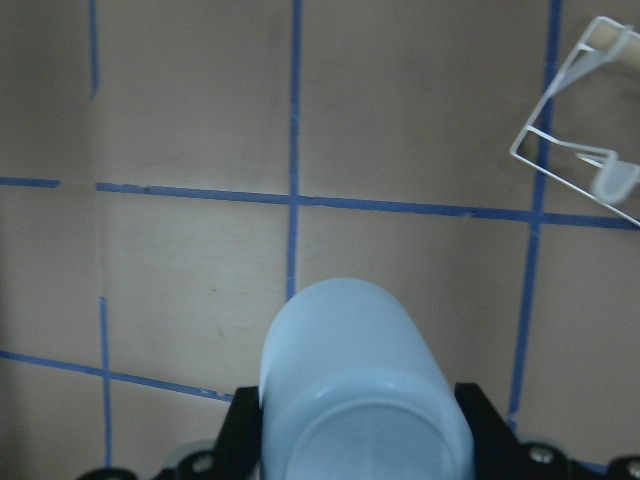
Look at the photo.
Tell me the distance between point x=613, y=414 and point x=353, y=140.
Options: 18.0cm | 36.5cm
36.5cm
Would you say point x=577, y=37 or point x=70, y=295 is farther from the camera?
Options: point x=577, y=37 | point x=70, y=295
point x=70, y=295
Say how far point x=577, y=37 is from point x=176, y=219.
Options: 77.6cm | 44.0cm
44.0cm
